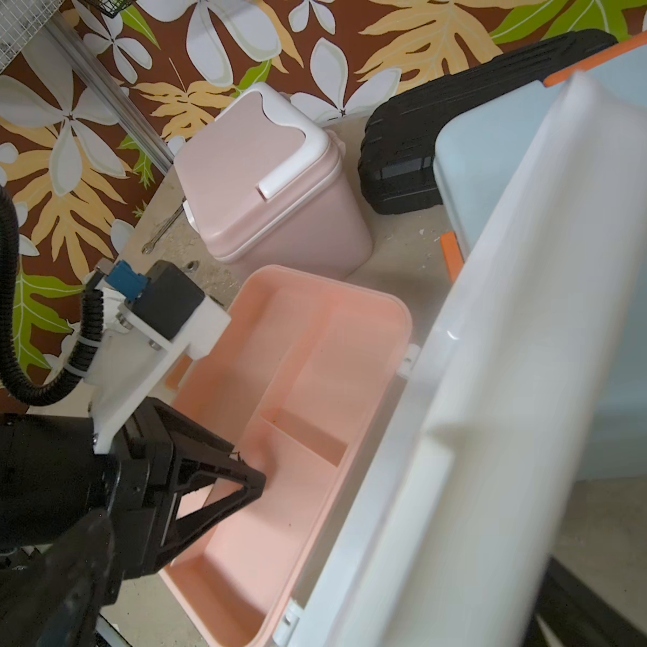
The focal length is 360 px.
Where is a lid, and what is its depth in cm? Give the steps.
Location: (240, 165)
Opposite edges: (194, 216), (306, 116)
Size in pixels = √((306 − 194)² + (216 − 116)²) = 150 px
Physical size ≈ 14.5 cm
Depth = focal length × physical size / size in pixels = 360 × 14.5 / 150 = 34.8 cm
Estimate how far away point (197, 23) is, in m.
0.60
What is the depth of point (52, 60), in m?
0.70
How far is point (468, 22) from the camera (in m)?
0.48
